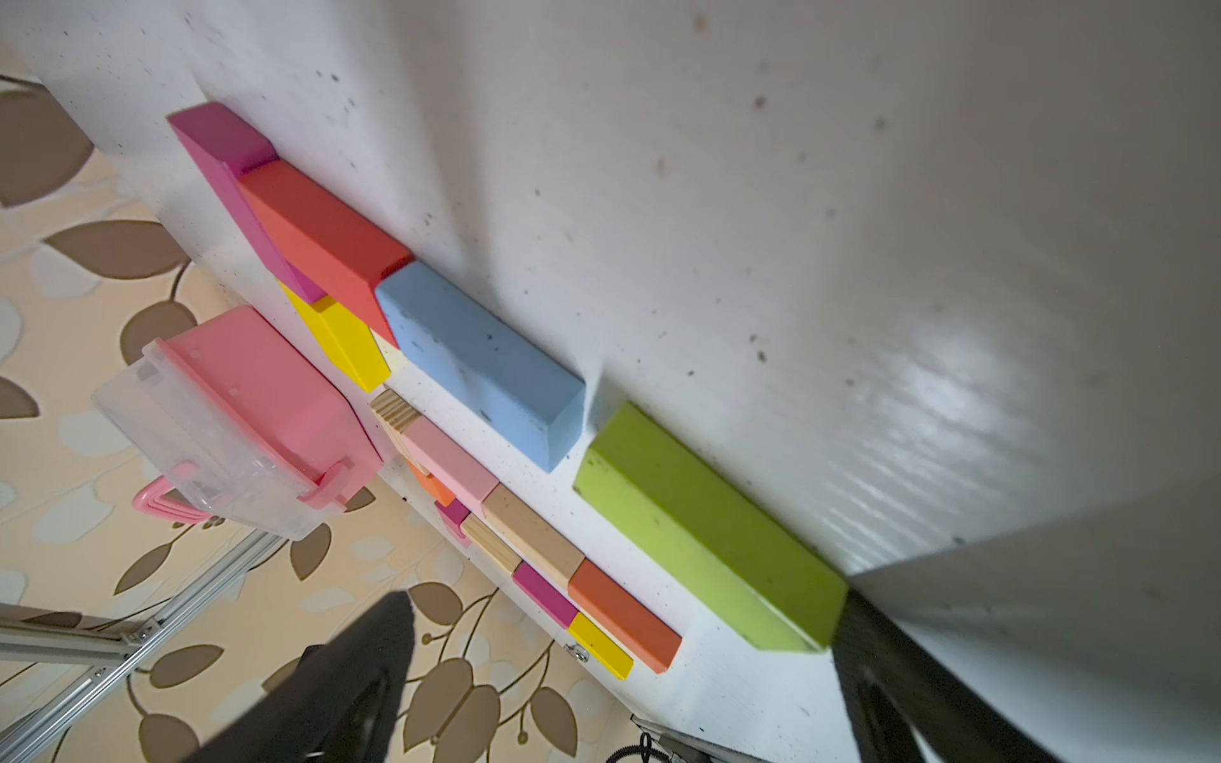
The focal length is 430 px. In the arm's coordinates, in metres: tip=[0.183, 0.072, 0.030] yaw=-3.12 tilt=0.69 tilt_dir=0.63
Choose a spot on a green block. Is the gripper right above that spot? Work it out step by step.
Green block: at (706, 528)
Going straight down, the gripper lands at: (654, 561)
Gap right in the image ~ 0.008 m
Gap up in the image ~ 0.022 m
Image right, in the arm's axes = (cos(yaw), sin(yaw)) = (cos(-3.12), sin(-3.12)) = (-1.000, -0.022)
Image up, in the arm's axes = (-sin(yaw), cos(yaw)) = (0.022, -1.000)
Move = gap right * image right + gap up * image up = 0.008 * (-1.000, -0.022) + 0.022 * (0.022, -1.000) = (-0.008, -0.022) m
New position = tip + move = (0.183, 0.072) + (-0.008, -0.022) = (0.175, 0.050) m
Length of the move = sqrt((-0.008)**2 + (-0.022)**2) = 0.023 m
Lined up (within 0.02 m)? 0.023 >= 0.02, so no
